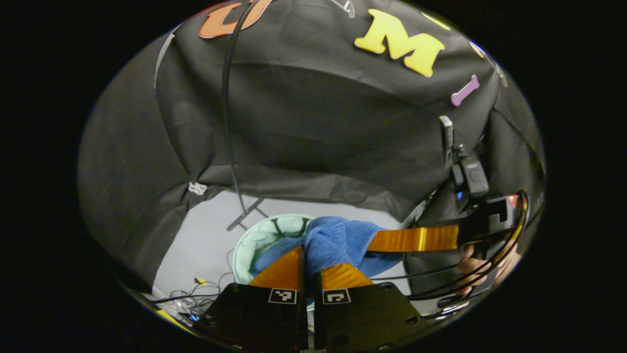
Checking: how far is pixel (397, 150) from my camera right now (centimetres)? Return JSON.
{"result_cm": 61.8}
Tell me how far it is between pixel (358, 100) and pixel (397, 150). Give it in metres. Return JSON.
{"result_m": 0.314}
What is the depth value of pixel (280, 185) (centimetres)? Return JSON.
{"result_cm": 82.7}
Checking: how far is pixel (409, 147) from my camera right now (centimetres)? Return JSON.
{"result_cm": 58.7}
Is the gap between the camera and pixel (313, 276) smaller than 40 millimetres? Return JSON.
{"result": false}
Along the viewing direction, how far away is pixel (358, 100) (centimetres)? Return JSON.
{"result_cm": 46.3}
